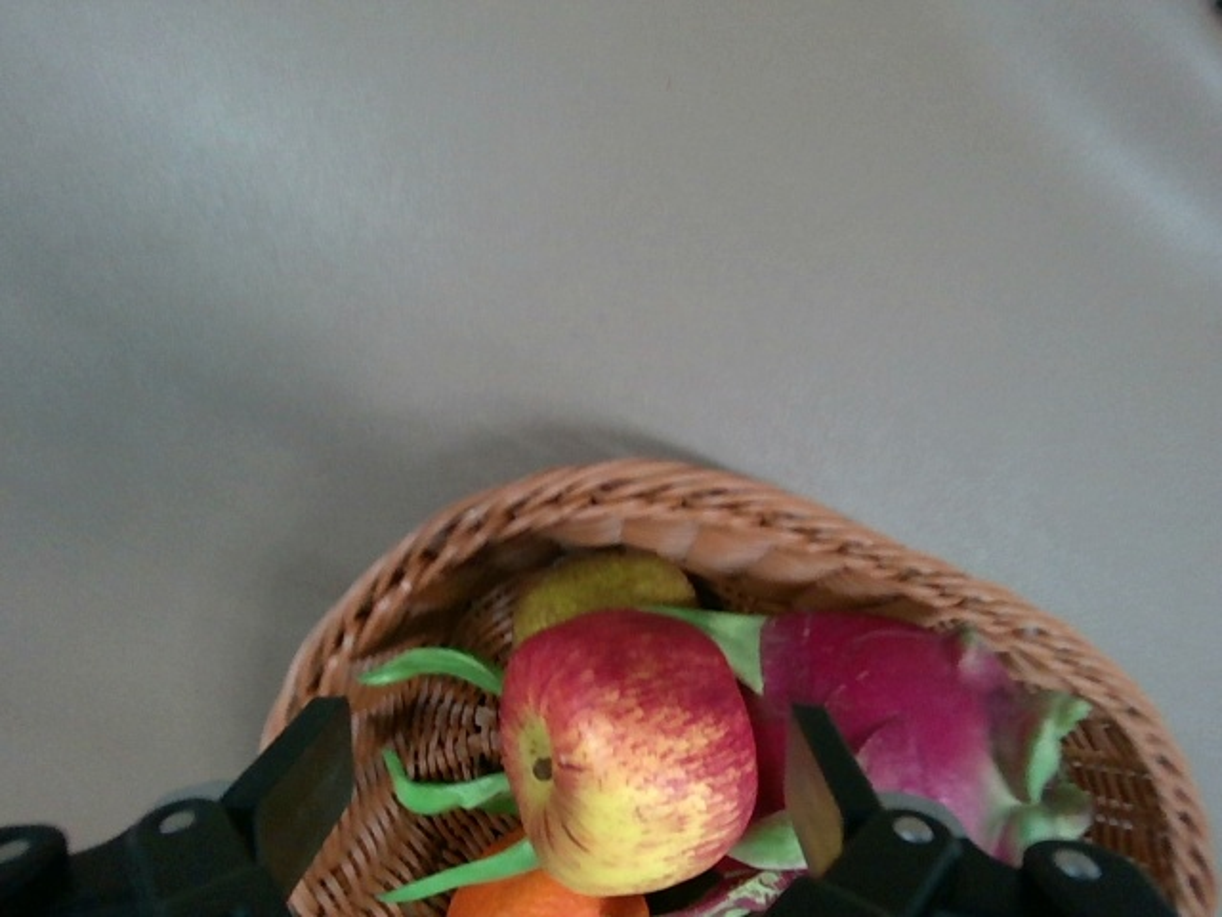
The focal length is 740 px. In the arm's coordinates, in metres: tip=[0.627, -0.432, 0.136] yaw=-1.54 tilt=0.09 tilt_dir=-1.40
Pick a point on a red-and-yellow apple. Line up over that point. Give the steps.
Red-and-yellow apple: pixel (631, 747)
Spot straight below the gripper: (569, 730)
Gap right in the image ≈ 0.014 m
Gap up in the image ≈ -0.003 m
Image right, in the arm's axes = (cos(yaw), sin(yaw)) = (cos(-1.54), sin(-1.54)) = (0.031, -1.000)
Image up, in the arm's axes = (-sin(yaw), cos(yaw)) = (1.000, 0.031)
Move = gap right * image right + gap up * image up = 0.014 * (0.031, -1.000) + (-0.003) * (1.000, 0.031) = (-0.003, -0.014) m
Target = tip + move = (0.627, -0.432) + (-0.003, -0.014) = (0.624, -0.446) m
Length of the move = sqrt((-0.003)^2 + (-0.014)^2) = 0.014 m
Already lined up (within 0.02 m)? 0.014 < 0.02, so yes
